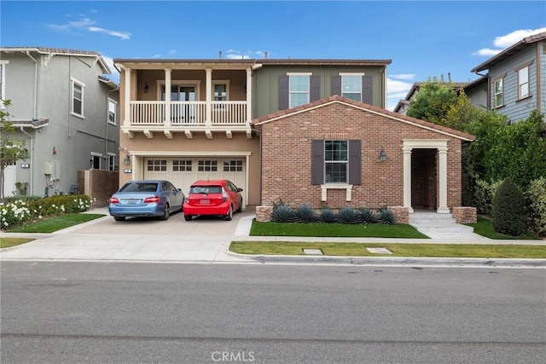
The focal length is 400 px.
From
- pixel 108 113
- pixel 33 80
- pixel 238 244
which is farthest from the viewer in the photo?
pixel 108 113

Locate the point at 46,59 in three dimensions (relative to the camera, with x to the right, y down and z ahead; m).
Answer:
(-10.43, -5.66, 18.61)

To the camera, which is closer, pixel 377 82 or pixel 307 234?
pixel 307 234

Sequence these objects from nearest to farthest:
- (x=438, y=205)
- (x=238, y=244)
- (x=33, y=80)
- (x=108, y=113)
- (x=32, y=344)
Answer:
(x=32, y=344)
(x=238, y=244)
(x=438, y=205)
(x=33, y=80)
(x=108, y=113)

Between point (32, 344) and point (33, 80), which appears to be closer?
point (32, 344)

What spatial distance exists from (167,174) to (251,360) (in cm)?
1695

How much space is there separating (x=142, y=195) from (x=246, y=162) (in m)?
6.01

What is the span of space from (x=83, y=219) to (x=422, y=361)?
1420 cm

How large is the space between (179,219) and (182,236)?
3.64 meters

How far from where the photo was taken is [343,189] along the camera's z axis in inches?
598

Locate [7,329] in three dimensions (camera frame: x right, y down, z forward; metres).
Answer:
(-3.07, 1.70, 4.66)

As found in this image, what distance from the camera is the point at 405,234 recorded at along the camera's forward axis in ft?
41.3

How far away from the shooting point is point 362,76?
18984 millimetres

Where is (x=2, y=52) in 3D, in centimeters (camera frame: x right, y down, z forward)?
(-1214, -583, 1816)

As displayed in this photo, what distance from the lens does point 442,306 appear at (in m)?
5.77

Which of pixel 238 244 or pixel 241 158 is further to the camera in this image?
pixel 241 158

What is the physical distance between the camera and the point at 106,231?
13117 millimetres

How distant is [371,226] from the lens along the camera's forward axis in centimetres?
1373

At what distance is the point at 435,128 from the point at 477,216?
158 inches

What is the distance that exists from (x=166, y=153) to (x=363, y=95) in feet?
31.7

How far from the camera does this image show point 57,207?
15.7 metres

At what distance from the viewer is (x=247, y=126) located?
1816 centimetres

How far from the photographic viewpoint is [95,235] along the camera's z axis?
484 inches
